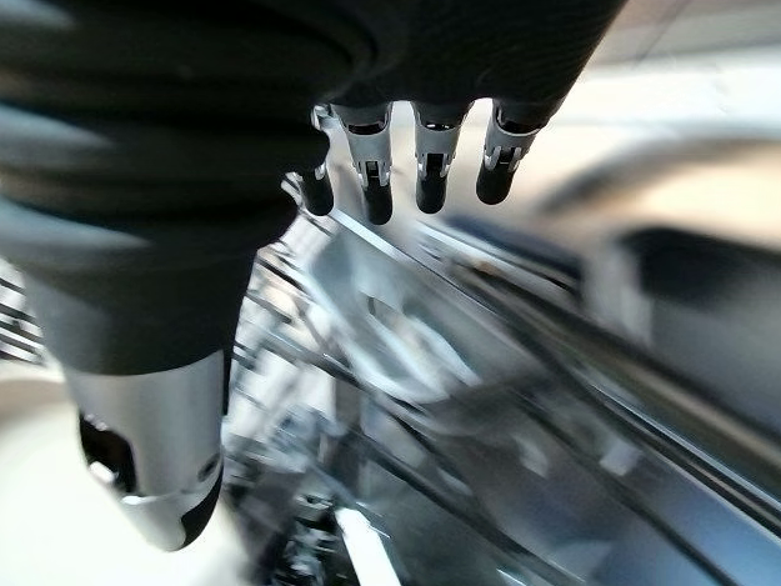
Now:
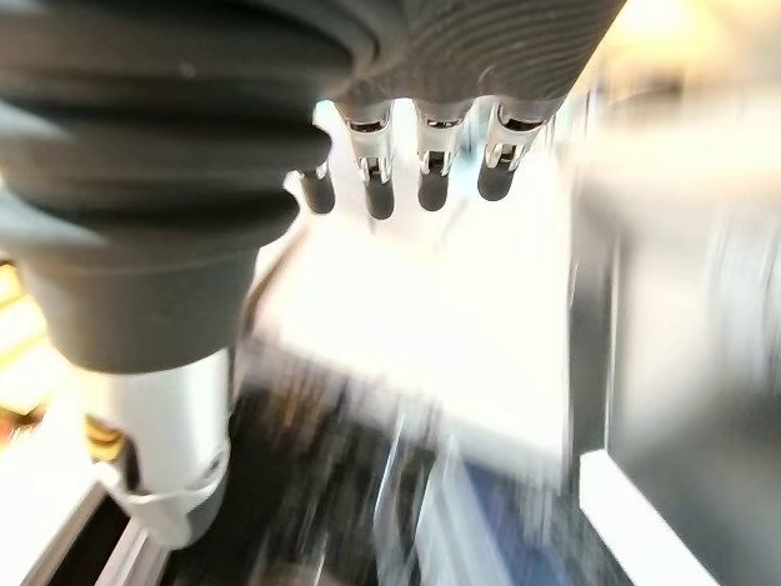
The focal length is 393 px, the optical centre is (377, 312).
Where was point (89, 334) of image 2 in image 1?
on the gripper
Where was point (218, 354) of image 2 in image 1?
on the gripper
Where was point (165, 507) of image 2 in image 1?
on the gripper
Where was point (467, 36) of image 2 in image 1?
on the gripper
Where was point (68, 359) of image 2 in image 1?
on the gripper
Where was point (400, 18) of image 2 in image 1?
on the gripper
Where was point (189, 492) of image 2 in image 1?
on the gripper
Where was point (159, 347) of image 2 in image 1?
on the gripper
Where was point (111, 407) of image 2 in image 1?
on the gripper
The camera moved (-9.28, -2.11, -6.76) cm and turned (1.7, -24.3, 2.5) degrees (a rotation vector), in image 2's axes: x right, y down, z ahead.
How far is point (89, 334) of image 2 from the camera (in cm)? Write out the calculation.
Same point in image 1: it moves with the camera, so can't triangulate
Depth ≈ 6.0 cm
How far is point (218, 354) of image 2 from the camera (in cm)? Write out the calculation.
Same point in image 1: it moves with the camera, so can't triangulate
Depth ≈ 7.6 cm
